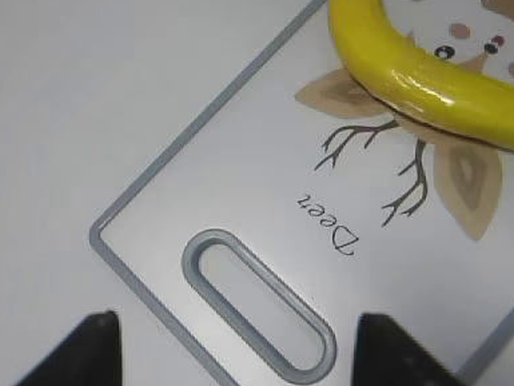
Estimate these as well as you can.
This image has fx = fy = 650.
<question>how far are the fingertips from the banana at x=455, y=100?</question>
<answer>approx. 28.5 cm</answer>
